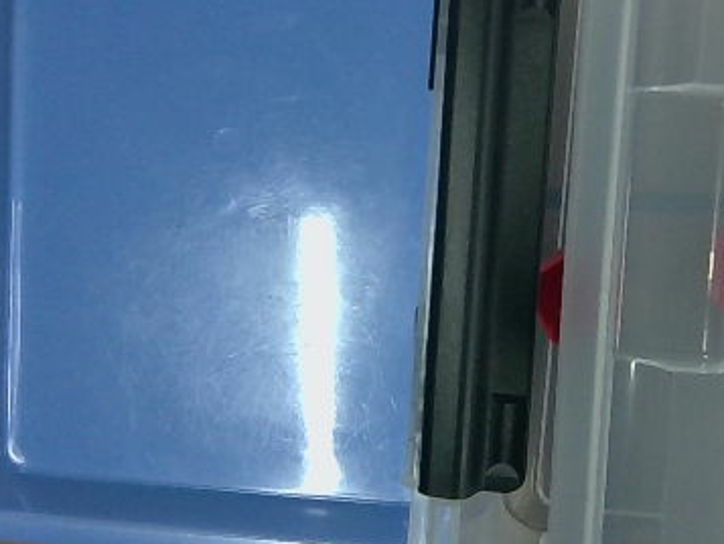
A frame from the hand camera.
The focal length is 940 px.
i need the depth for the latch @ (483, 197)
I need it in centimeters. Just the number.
27.3
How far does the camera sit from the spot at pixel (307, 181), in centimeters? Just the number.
45.5
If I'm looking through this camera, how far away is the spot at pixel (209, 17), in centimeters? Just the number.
45.3
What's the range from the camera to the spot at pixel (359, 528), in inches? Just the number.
18.1
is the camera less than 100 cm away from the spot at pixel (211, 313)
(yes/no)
yes
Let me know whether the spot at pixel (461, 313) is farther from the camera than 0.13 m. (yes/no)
yes
